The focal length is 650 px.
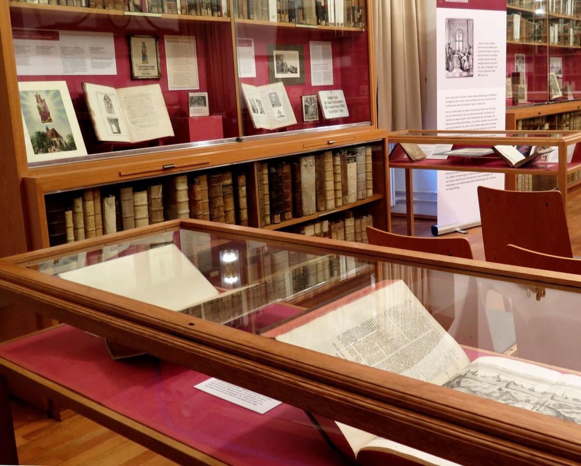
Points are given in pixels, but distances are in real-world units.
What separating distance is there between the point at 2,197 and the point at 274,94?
1857 mm

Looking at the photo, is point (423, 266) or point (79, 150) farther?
point (79, 150)

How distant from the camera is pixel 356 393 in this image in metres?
0.74

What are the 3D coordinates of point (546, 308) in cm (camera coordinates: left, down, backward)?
(-41, 12, -105)

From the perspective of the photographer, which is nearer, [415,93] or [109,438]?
[109,438]

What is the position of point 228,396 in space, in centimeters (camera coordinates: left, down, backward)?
(11, 28, -113)

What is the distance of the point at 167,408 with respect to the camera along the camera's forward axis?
1150 millimetres

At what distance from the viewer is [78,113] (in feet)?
9.78

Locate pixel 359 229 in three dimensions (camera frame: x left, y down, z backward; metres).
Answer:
(-0.46, -0.02, -4.38)

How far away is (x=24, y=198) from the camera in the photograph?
8.24 feet

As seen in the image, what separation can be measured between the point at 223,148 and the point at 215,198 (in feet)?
0.85

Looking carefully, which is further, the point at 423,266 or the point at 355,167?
the point at 355,167

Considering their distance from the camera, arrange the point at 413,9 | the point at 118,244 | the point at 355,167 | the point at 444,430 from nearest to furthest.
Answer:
the point at 444,430
the point at 118,244
the point at 355,167
the point at 413,9

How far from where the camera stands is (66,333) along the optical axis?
1619 millimetres

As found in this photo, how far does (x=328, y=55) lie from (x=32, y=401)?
2813 mm

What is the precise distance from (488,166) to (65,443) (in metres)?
2.71

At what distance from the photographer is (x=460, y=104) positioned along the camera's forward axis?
562 centimetres

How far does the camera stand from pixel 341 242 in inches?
58.6

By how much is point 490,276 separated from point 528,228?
1.75 metres

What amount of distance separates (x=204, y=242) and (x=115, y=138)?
1562mm

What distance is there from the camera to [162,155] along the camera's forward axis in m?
3.03

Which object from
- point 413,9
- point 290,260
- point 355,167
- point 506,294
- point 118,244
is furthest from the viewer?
point 413,9

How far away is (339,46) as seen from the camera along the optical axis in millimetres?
4320
